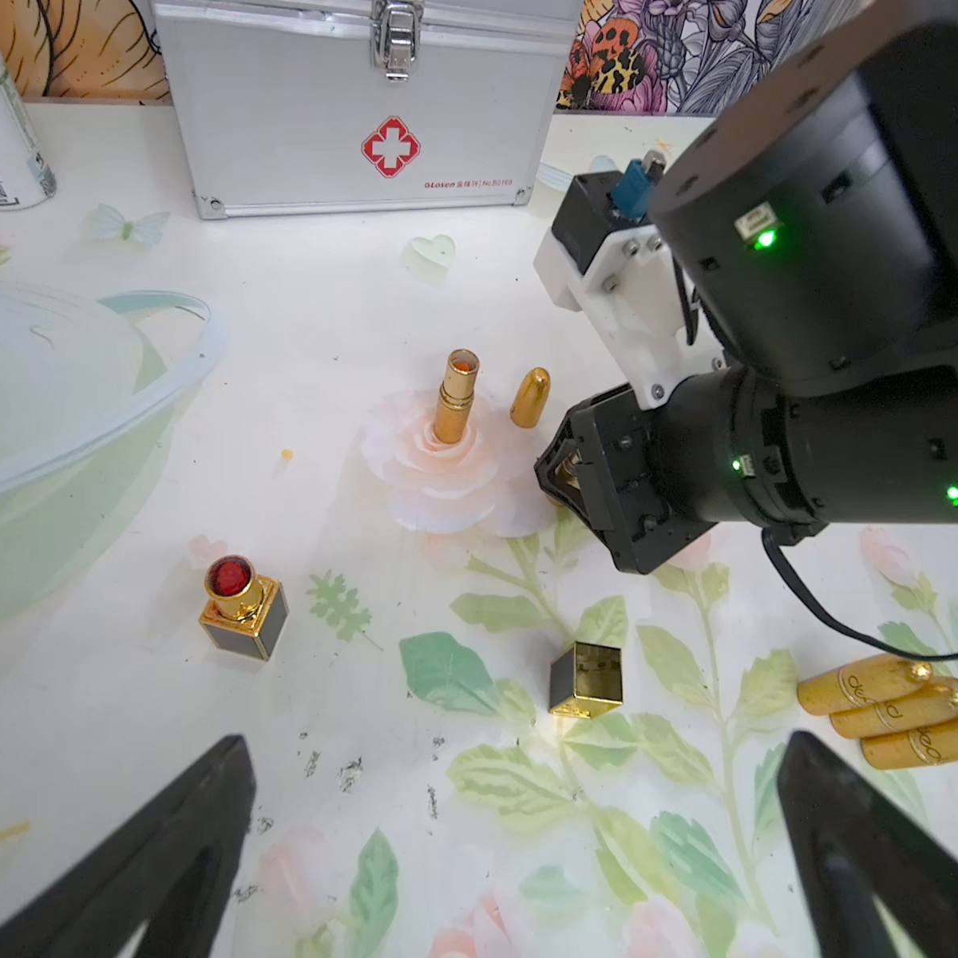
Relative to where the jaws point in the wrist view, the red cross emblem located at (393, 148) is 10 cm up.
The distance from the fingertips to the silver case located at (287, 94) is 37 cm.
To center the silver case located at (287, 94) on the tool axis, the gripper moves 14 cm to the left and 13 cm up.
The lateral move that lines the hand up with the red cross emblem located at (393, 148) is 9 cm to the left.
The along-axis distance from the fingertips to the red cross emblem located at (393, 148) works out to 37 cm.
